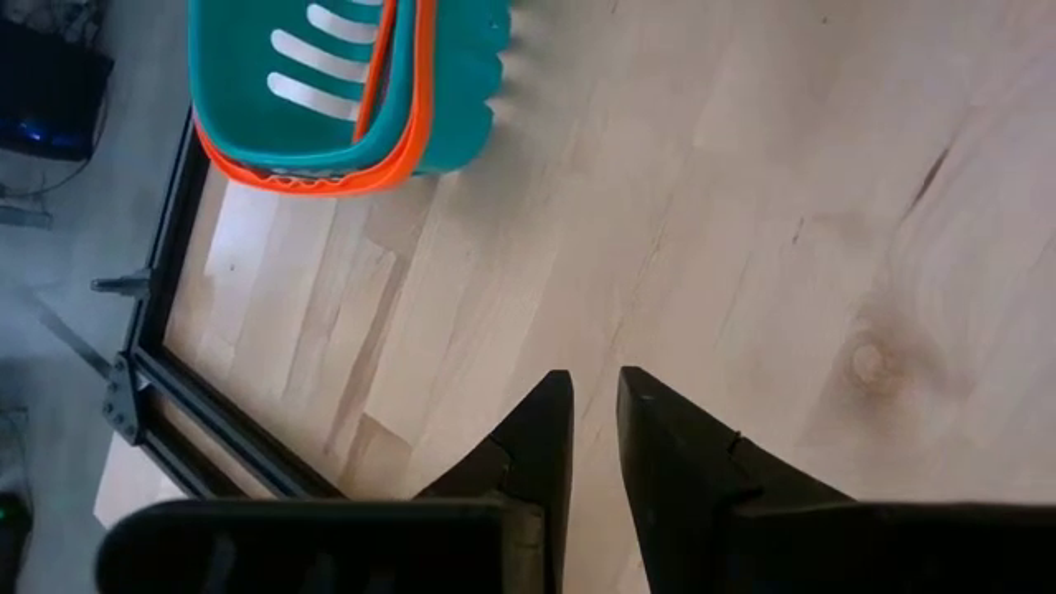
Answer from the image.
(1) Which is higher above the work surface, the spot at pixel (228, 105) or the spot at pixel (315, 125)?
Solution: spot at pixel (228, 105)
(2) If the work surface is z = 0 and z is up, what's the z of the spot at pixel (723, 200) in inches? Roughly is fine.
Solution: 0
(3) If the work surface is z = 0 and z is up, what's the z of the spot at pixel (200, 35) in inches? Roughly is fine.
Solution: 4
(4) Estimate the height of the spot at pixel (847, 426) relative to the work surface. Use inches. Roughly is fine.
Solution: 0
